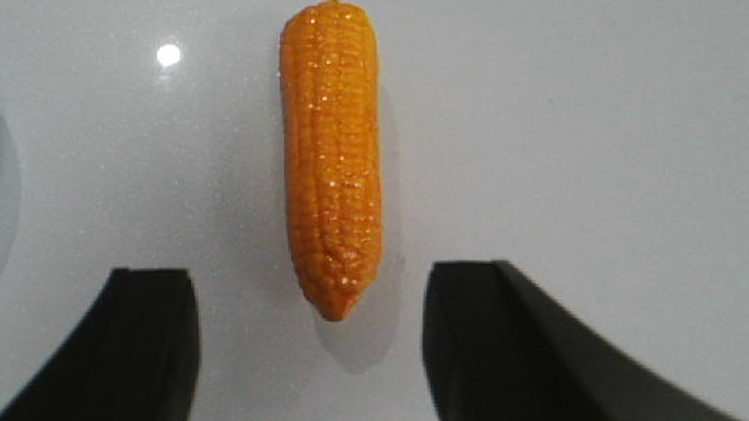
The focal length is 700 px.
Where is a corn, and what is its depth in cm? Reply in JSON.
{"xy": [330, 64], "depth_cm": 29.3}
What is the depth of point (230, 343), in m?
0.293
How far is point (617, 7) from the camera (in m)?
0.354
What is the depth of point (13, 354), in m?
0.293
